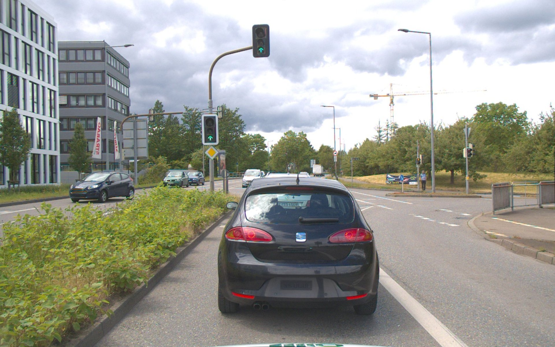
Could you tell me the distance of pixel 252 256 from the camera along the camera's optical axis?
4.59 metres

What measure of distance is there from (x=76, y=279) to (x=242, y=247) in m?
1.87

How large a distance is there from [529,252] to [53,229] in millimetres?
8493

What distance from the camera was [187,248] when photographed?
8487 millimetres

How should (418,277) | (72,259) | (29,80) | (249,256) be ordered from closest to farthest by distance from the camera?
(249,256), (72,259), (418,277), (29,80)

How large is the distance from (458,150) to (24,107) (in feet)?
140

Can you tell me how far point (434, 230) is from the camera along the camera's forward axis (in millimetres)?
12759

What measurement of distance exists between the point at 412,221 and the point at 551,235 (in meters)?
4.31

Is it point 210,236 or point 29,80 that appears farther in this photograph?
point 29,80

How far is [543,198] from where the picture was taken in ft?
63.2

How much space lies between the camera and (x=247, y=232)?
15.2ft

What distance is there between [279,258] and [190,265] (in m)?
3.63

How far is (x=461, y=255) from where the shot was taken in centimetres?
889

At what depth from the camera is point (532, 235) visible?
447 inches

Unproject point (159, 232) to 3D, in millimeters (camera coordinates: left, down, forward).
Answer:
(1916, 926, 7317)

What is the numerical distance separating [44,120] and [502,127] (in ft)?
183

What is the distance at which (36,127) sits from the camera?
159 ft

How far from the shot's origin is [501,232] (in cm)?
1188

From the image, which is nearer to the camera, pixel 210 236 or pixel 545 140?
pixel 210 236

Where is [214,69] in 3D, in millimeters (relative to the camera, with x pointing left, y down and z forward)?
(2651, -3796, 18318)

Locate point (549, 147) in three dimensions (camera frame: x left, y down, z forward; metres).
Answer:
(-27.44, -2.26, 47.92)

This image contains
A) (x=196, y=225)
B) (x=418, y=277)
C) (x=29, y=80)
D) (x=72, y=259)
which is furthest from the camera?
(x=29, y=80)
